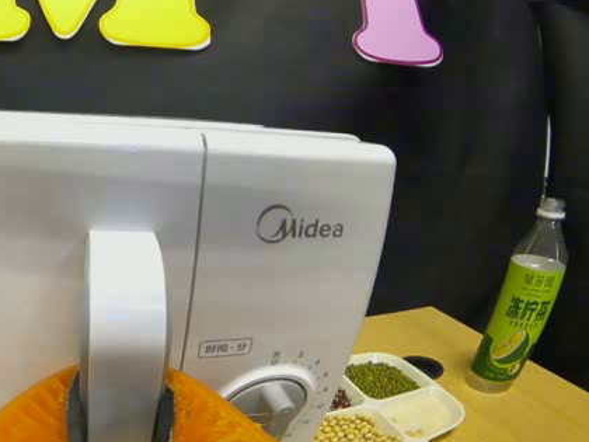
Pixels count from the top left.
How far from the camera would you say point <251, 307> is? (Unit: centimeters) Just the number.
14.1
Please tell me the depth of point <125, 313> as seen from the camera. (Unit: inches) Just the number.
4.1
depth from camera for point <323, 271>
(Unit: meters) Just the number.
0.149
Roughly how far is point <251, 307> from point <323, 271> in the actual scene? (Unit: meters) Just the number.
0.027
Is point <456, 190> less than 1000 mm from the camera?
Yep.
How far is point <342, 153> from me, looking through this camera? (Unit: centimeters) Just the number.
14.4
